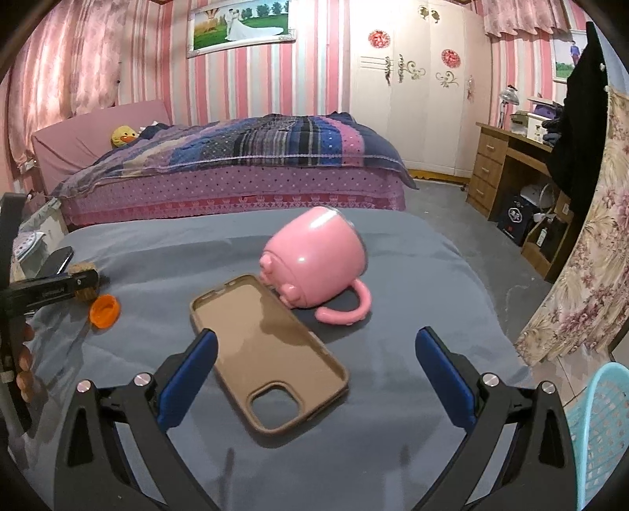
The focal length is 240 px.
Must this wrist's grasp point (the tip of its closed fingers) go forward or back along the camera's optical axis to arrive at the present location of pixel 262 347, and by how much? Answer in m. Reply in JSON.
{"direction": "forward", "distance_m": 0.047}

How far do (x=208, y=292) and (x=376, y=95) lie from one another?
7.604 feet

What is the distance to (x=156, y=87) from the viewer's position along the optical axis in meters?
2.003

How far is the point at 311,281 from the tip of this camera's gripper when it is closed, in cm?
5.9

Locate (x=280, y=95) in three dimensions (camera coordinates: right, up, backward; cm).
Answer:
(-40.1, 187.4, -231.6)

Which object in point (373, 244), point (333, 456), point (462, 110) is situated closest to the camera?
point (333, 456)

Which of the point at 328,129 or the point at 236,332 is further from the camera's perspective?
the point at 328,129

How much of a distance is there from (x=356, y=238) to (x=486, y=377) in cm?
14.8

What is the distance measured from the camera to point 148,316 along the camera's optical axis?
0.195 m

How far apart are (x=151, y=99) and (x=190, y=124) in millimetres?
689

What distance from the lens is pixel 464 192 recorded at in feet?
6.669

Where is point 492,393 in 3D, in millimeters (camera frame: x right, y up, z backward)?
(59, -45, -55)

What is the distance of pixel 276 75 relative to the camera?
2169 millimetres

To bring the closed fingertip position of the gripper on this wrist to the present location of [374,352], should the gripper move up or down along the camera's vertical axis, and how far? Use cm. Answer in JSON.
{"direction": "down", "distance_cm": 3.7}

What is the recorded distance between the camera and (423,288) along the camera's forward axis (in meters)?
0.228

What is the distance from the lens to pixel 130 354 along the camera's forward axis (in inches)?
6.21

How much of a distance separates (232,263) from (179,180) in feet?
2.949

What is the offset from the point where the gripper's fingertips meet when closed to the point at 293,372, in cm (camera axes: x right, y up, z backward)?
(-1.7, -4.5, -3.0)

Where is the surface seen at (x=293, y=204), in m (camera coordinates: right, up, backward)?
(-0.092, 0.220, -0.988)

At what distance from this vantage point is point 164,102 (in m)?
2.186

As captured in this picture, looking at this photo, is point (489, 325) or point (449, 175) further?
point (449, 175)

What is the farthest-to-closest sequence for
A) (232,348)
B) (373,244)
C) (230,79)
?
(230,79) > (373,244) > (232,348)

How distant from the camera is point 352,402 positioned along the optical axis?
14.1cm

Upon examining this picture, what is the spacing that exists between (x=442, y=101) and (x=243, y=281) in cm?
258.5

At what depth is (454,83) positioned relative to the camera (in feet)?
5.418
